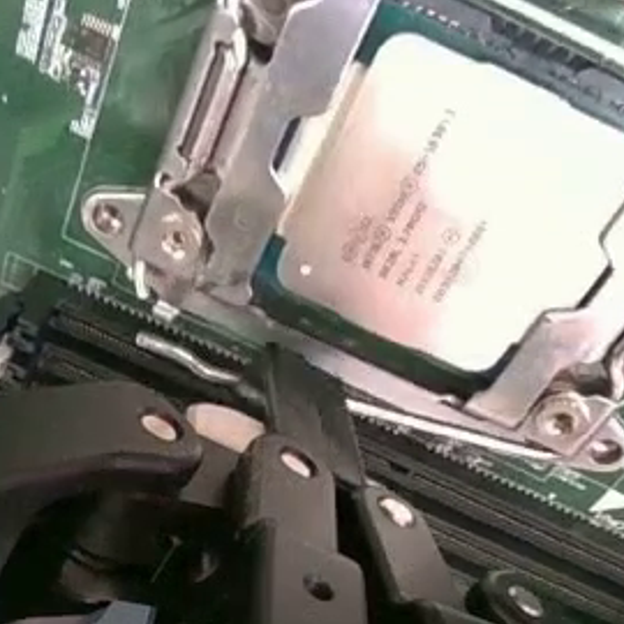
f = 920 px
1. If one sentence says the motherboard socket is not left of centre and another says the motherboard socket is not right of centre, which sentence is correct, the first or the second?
the second
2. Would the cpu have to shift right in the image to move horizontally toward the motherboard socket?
no
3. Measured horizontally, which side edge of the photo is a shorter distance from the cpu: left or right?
right
